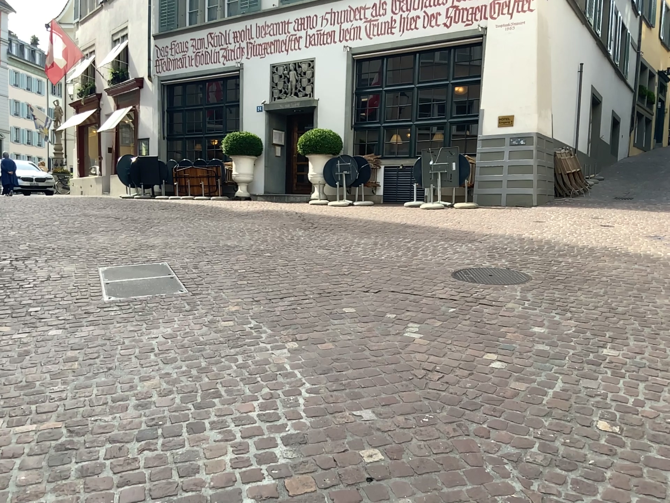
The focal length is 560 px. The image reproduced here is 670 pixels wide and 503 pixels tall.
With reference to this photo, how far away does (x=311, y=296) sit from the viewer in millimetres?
4770

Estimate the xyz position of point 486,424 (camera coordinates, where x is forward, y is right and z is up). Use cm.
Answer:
(256, 72, -79)

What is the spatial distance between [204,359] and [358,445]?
4.20ft

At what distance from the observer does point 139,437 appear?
7.97ft

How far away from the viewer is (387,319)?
4082 mm

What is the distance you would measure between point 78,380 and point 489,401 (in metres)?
2.16

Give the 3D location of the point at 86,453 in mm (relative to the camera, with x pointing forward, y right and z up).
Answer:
(2297, -1001, -829)

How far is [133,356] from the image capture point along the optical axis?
3.34 m

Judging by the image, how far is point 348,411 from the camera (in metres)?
2.69

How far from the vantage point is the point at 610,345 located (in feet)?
11.4

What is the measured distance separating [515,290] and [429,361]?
1.85 metres

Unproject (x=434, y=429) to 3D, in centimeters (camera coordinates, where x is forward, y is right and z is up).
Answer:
(252, 47, -80)

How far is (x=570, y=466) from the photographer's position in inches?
87.5

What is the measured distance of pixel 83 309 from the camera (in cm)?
433

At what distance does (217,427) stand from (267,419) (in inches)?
9.1

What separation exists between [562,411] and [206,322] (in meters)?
2.42

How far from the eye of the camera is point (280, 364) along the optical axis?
3.24 metres
